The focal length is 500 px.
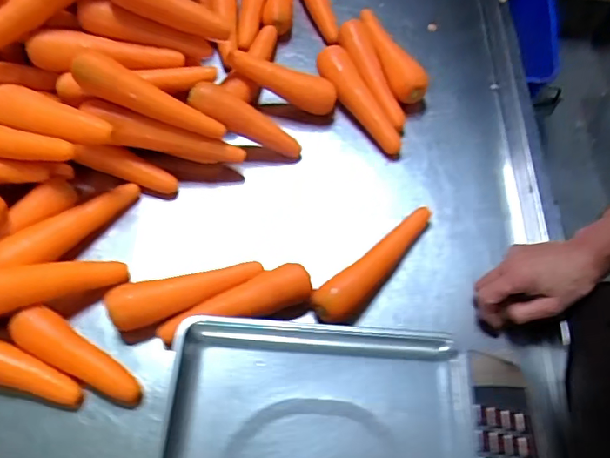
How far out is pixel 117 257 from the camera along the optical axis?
587mm

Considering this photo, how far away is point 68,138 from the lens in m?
0.536

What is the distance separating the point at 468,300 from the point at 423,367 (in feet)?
0.552

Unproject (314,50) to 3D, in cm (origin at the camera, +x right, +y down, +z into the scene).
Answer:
(1.5, -27.1, 75.5)

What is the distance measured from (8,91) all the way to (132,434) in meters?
0.396

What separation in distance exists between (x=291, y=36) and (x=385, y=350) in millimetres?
537

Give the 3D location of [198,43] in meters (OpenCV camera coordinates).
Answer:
(-0.131, -0.228, 0.613)

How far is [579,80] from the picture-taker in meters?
1.856

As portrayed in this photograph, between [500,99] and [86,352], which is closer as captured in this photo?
[86,352]

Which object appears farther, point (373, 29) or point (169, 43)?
point (373, 29)

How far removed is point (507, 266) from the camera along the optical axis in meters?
0.523

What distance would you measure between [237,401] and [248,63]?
1.410 ft

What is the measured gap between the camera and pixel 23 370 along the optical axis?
1.583 feet

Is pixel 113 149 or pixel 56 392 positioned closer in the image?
pixel 56 392

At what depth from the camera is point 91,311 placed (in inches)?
21.12

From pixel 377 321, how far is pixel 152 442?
0.258 metres

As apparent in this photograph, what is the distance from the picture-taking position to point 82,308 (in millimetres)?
530

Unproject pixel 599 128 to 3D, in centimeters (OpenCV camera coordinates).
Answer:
(112.5, -38.3, 188.2)

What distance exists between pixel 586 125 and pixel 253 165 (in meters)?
1.678

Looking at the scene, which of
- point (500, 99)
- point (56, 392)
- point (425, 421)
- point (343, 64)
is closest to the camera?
point (425, 421)

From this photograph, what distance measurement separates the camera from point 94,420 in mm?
486

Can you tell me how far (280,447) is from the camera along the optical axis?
389 mm

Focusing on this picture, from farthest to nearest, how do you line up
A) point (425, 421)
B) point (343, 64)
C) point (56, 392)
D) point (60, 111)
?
point (343, 64) > point (60, 111) > point (56, 392) > point (425, 421)
